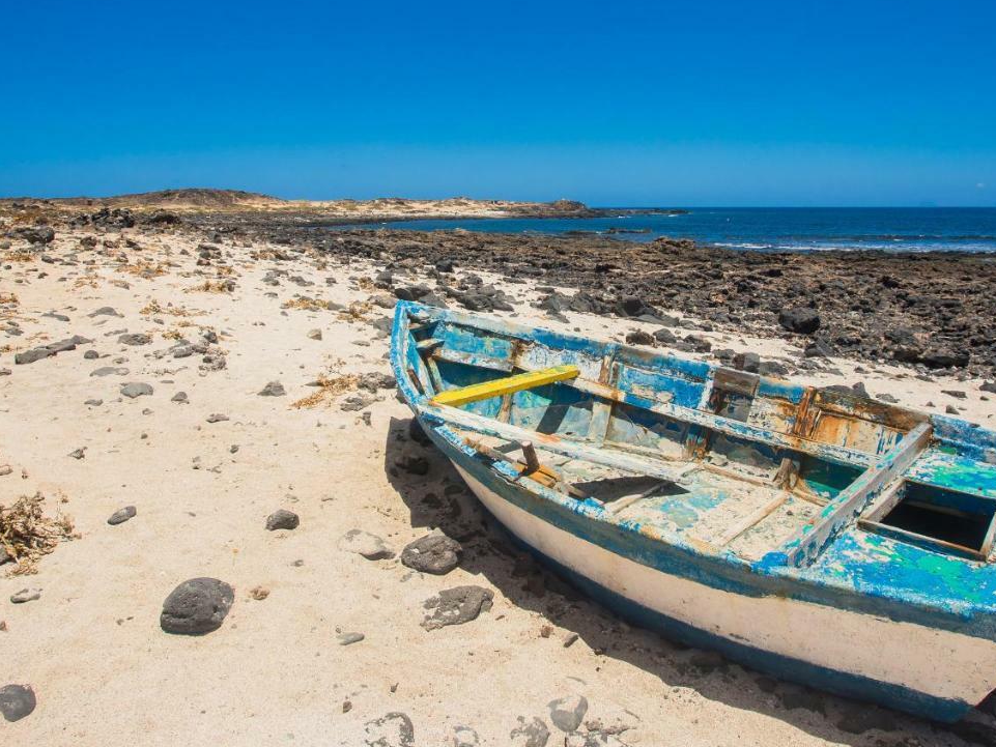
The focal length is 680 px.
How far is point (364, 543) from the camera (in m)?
4.715
